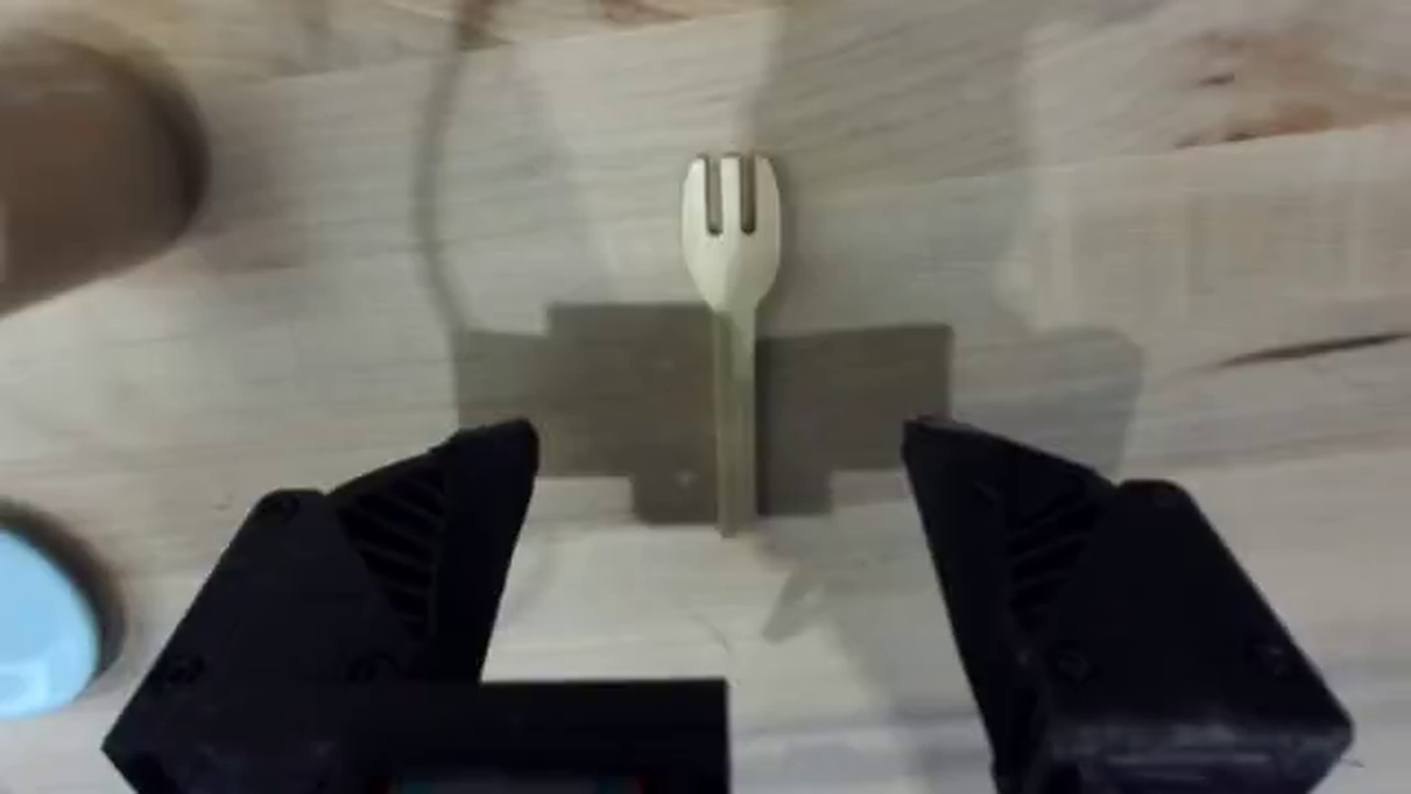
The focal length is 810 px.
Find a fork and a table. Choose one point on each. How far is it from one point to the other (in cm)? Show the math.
Fork: pixel (730, 287), depth: about 21.0 cm
Table: pixel (1147, 243), depth: about 20.8 cm
Offset across the image: about 10.8 cm
Depth offset = 21.0 - 20.8 = 0.2 cm
Total distance = sqrt(offset across the image^2 + depth offset^2) = sqrt(10.8^2 + 0.2^2) = 10.8 cm
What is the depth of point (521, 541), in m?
0.246
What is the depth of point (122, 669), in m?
0.268
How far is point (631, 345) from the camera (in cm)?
22.2
